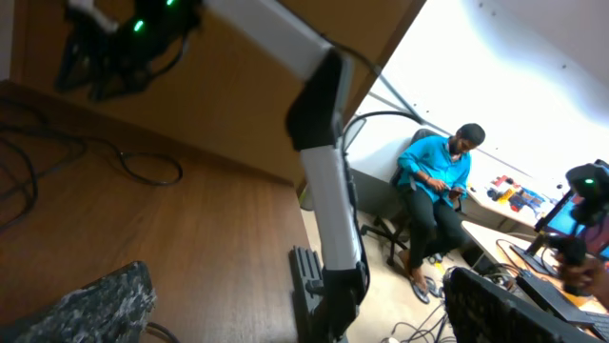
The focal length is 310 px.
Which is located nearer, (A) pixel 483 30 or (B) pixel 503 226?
(A) pixel 483 30

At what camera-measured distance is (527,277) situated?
126.4 cm

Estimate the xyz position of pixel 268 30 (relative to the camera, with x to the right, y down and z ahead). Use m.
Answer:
(-0.047, -0.183, 0.398)

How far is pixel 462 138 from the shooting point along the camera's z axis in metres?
2.292

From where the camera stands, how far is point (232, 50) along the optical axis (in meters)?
0.807

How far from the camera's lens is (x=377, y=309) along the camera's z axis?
204.7 cm

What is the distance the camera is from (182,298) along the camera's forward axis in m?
0.488

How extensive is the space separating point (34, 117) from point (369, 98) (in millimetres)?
2214

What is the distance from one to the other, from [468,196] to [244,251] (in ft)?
8.546

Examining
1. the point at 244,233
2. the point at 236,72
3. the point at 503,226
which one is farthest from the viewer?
the point at 503,226

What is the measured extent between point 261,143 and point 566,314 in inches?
49.03

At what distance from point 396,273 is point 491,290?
8.748ft

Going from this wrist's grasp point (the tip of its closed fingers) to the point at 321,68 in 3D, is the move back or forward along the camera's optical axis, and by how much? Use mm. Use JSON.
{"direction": "forward", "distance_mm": 289}

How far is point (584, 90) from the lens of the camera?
2460 mm

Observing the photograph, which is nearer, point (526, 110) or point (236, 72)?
point (236, 72)

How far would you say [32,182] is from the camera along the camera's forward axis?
540 mm

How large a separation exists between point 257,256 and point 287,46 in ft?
1.411

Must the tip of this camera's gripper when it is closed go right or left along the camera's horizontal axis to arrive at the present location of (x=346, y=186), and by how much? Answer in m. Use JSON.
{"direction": "right", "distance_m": 0.060}

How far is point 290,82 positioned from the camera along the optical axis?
0.865m

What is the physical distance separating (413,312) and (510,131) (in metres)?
1.707

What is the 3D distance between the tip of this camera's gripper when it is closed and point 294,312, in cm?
52.8

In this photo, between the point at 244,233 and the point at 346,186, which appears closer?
the point at 346,186

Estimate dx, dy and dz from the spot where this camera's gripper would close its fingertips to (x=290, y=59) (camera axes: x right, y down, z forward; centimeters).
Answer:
(-1.7, -18.0, 30.5)

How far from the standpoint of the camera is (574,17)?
7.168 ft

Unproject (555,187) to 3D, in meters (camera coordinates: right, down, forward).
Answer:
(2.372, 0.140, 2.896)

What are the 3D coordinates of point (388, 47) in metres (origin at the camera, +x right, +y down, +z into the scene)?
(0.232, -0.346, 0.851)

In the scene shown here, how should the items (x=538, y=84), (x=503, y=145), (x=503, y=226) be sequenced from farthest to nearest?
1. (x=503, y=226)
2. (x=503, y=145)
3. (x=538, y=84)
